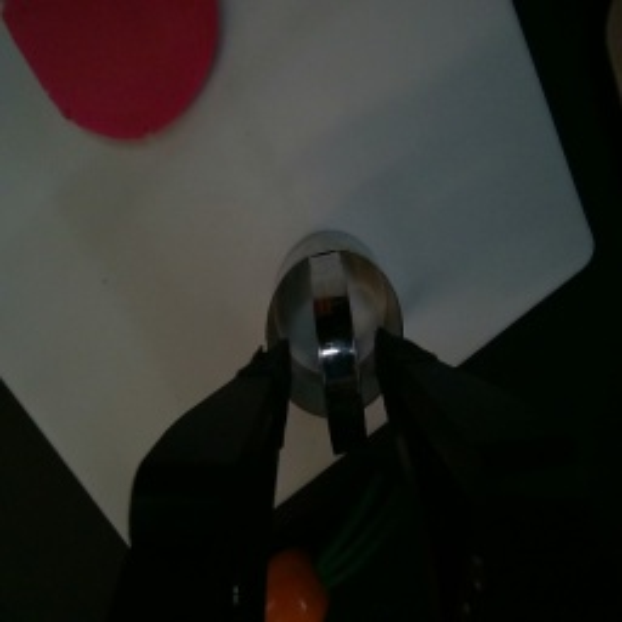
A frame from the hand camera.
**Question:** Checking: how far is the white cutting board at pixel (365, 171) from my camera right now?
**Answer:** ~7.8 in.

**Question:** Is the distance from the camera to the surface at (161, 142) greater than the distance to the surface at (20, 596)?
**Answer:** No.

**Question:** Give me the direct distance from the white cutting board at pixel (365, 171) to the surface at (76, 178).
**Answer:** ~6.1 in.

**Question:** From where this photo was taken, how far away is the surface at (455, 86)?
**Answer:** ~7.5 in.

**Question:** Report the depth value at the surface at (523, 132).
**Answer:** ~7.6 in.

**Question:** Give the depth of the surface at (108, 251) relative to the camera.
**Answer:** ~8.3 in.

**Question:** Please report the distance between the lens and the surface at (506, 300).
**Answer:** ~8.3 in.

